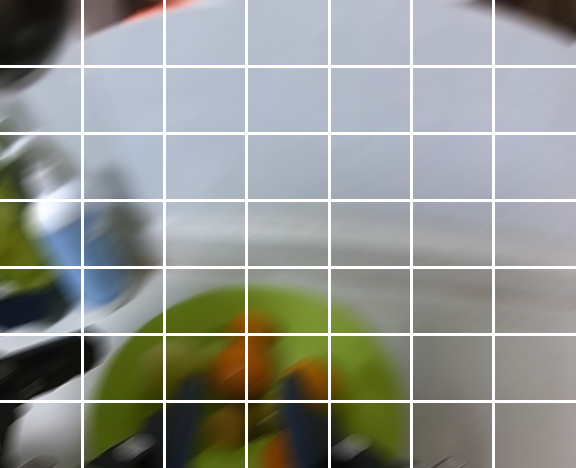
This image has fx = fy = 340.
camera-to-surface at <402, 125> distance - 24 cm.
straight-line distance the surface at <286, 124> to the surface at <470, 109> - 14 cm.
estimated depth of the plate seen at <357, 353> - 23 cm.
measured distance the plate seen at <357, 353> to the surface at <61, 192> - 26 cm.
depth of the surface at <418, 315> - 28 cm.
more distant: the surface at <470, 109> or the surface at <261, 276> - The surface at <261, 276>.
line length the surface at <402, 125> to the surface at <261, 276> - 19 cm.
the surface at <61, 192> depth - 23 cm.
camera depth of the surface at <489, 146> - 23 cm.
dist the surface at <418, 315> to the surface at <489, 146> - 16 cm.
